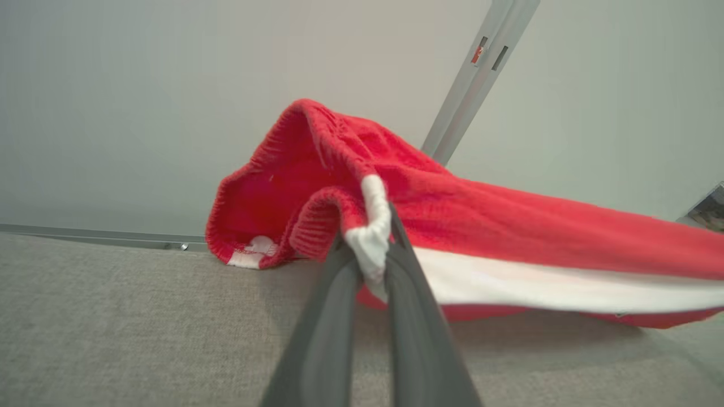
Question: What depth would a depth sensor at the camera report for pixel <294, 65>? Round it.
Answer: 32 centimetres

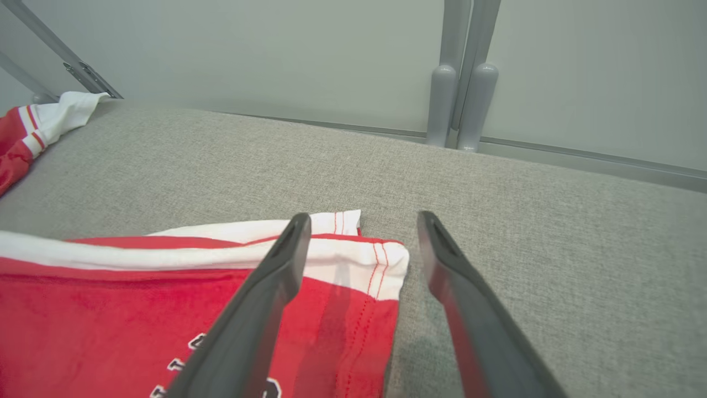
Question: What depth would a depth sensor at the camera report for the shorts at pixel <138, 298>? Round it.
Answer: 15 centimetres

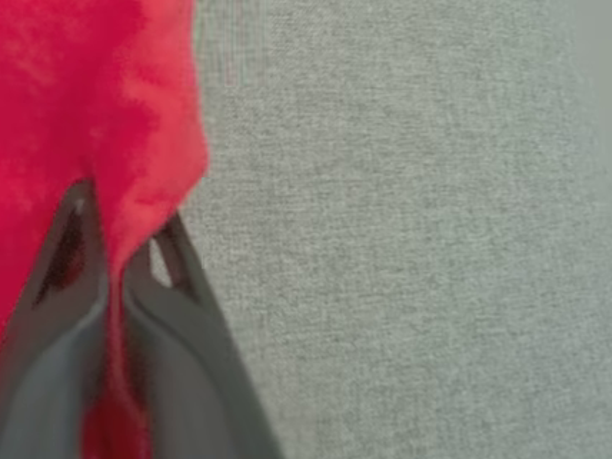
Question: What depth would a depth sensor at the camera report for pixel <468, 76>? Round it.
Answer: 21 centimetres

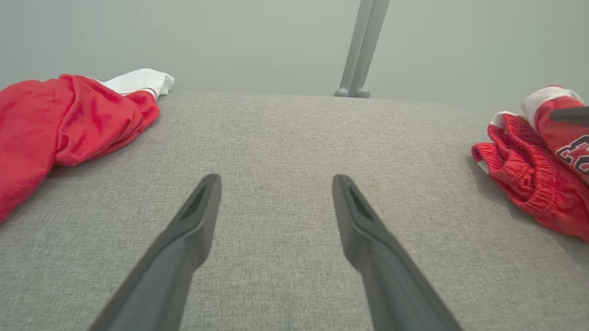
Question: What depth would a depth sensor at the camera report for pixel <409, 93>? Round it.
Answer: 81 centimetres

